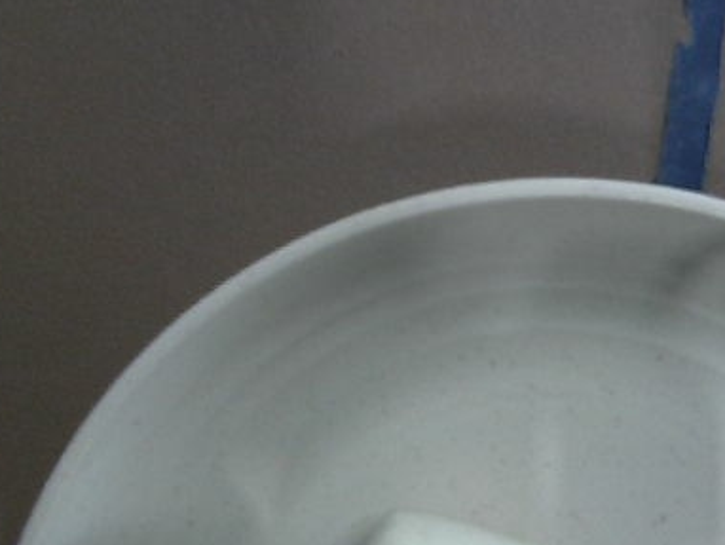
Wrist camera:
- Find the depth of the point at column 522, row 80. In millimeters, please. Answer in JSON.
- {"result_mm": 168}
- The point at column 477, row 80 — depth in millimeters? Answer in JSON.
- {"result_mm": 169}
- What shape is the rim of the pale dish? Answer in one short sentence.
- The rim is curved and looks round.
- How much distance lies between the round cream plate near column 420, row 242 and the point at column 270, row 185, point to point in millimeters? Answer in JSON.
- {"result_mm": 34}
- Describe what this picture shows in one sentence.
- A pale, speckled round dish, partly out of frame, sits on a brownish-grey surface with a strip of blue tape at the upper right and a whitish object at the bottom edge.
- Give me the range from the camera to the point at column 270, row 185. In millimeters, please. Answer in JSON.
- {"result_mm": 174}
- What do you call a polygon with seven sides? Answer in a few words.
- It is a heptagon.
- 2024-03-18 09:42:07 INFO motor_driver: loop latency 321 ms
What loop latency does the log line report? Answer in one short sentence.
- The log line reports a loop latency of 321 ms.
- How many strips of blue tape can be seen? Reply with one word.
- One
